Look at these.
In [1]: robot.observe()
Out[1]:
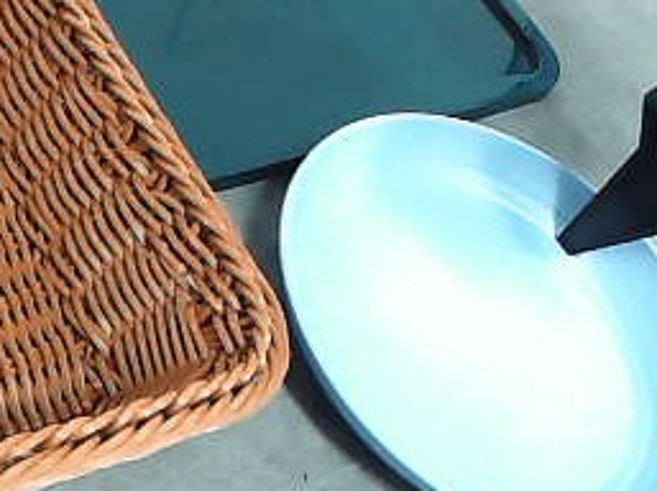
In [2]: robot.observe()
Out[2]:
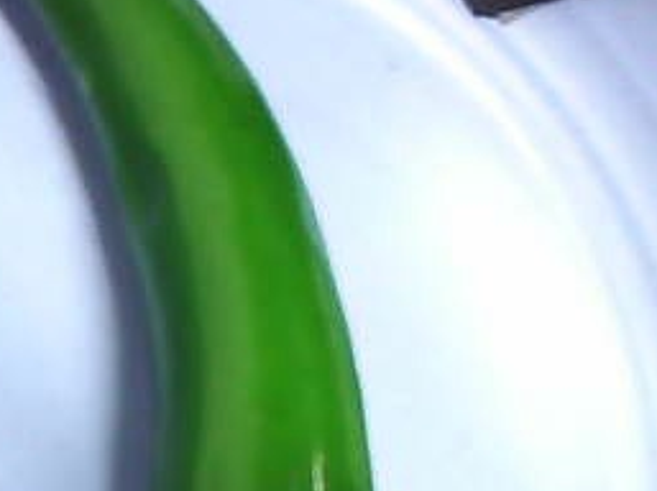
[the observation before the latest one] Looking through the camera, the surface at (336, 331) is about 0.44 metres away.
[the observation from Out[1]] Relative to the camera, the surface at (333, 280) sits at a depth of 0.45 metres.
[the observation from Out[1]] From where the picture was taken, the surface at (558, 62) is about 0.60 metres away.
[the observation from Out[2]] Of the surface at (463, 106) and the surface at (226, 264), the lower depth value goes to the surface at (226, 264).
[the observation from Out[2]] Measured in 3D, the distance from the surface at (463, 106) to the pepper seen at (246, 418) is 0.08 metres.
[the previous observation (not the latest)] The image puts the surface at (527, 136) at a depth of 0.57 metres.
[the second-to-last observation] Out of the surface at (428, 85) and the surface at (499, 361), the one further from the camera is the surface at (428, 85).
